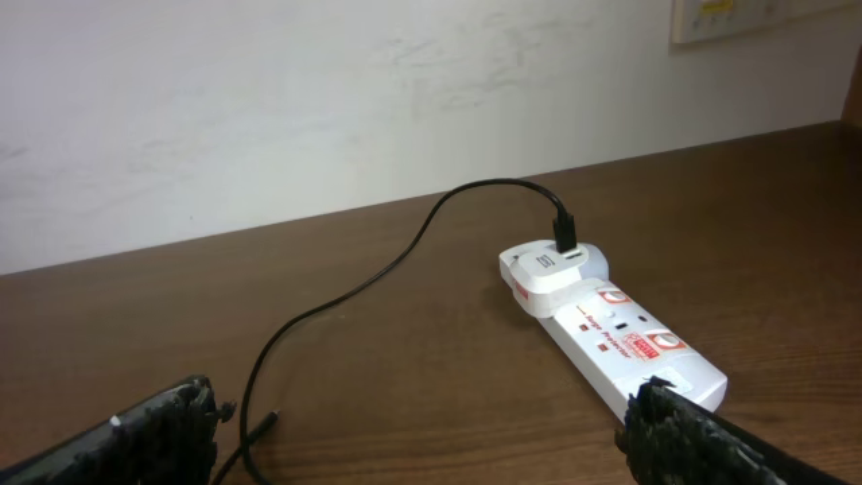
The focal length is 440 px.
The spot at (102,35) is 279 mm above the tabletop.
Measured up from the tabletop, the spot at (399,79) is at 163 mm.
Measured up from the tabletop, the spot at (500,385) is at 0 mm.
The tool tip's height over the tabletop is 173 mm.
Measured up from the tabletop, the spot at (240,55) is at 227 mm.
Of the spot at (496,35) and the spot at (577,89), the spot at (577,89) is lower.
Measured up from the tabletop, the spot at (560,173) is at 0 mm.
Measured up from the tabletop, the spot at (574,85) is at 114 mm.
